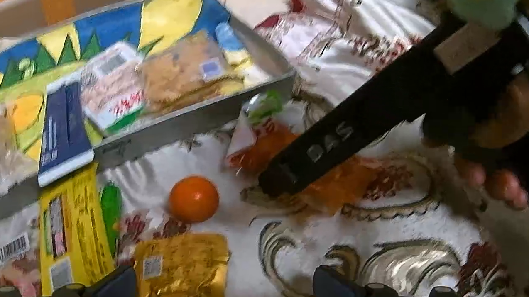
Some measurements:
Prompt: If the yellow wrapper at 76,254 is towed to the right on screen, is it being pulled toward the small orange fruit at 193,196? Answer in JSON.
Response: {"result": "yes"}

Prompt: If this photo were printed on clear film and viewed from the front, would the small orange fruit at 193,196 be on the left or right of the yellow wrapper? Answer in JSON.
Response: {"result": "right"}

